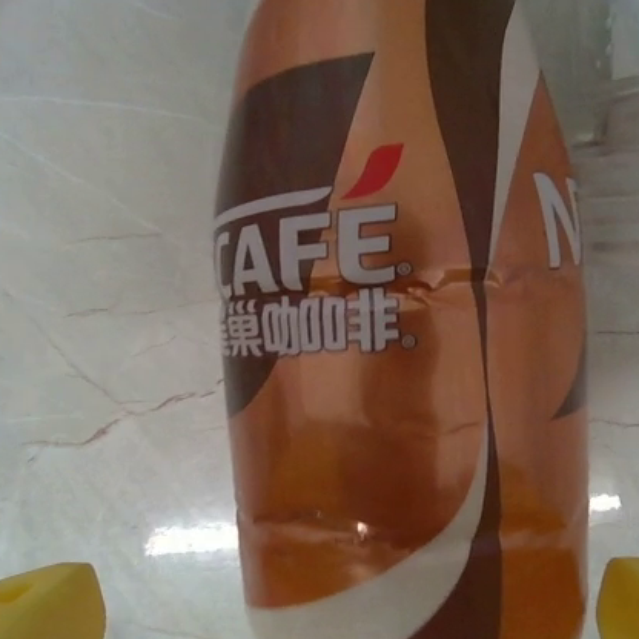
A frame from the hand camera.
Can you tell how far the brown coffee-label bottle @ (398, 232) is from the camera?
7.3 centimetres

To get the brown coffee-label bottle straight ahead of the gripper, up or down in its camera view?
up

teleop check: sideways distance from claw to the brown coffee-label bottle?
0.6 centimetres right

